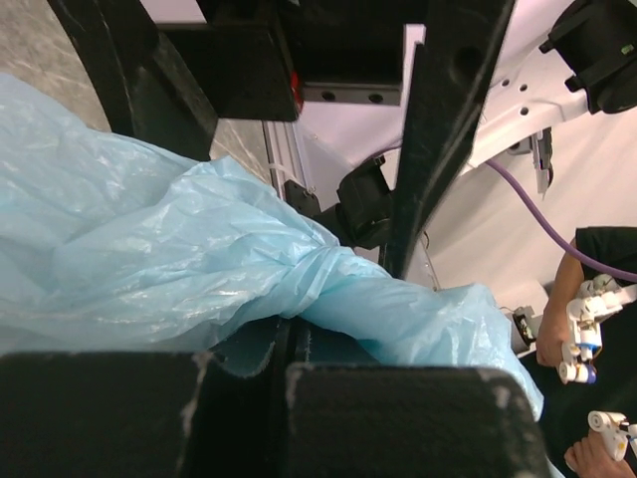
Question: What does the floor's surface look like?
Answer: It is a mottled grey-brown with lighter, vein-like streaks.

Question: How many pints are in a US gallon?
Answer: Eight pints

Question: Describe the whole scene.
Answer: A crumpled light-blue plastic sheet or bag stretches across the view, close to dark gripper parts. Behind it are black and white mechanical parts and a purple cable. At the right, a person in dark clothing is holding white devices.

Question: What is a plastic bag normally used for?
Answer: It is normally used for holding or carrying things, or for collecting rubbish.

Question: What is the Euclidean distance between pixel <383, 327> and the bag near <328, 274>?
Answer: 0.8 in

